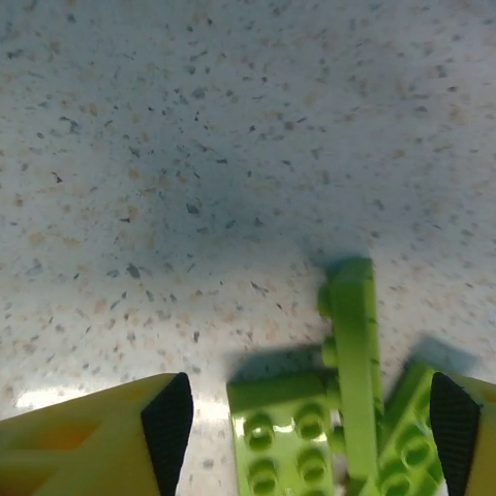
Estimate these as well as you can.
> Along the direction of approach, how far does the small green lego located at [279, 415] lie ahead of the tips?
Approx. 2.1 centimeters.
> Should the arm shift up or down, in the image from its camera, to be aimed at the small green lego located at [279, 415]?
Down.
> What is the lateral distance, with direction, from the gripper tips to the small green lego located at [279, 415]?
1.0 centimeters to the left.
